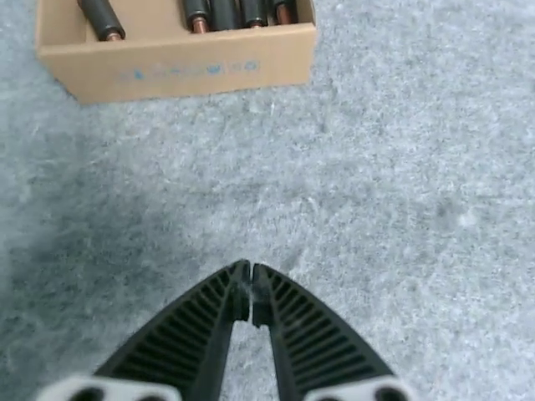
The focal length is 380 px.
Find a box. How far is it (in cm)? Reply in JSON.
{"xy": [176, 70], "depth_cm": 22.7}
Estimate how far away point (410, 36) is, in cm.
27.2
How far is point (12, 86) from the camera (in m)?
0.252
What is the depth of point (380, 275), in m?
0.215
